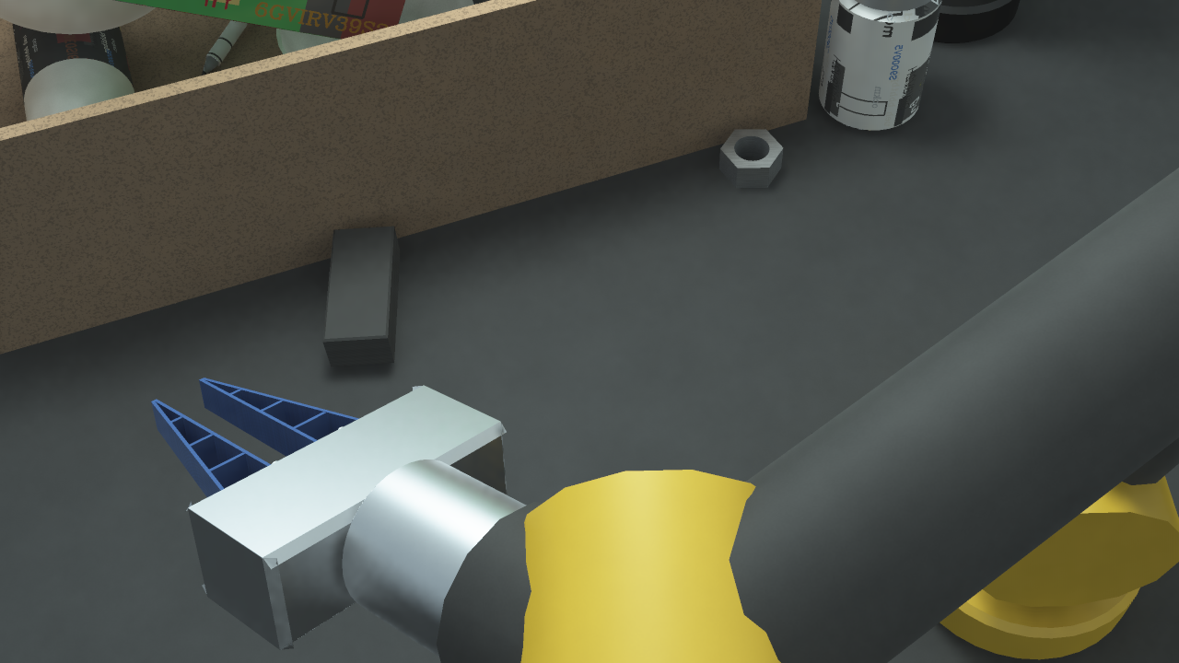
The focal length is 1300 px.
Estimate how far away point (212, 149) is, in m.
0.794
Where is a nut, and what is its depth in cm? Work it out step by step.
Position in the image: (751, 147)
Endpoints: (719, 158), (781, 158)
Size in pixels = 781 - 719 = 62 px
True size ≈ 4.3 cm
Distance from the camera = focal length · true size / size in pixels = 1300 · 4.3 / 62 = 90.2 cm
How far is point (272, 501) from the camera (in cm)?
50.2
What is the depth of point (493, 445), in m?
0.543
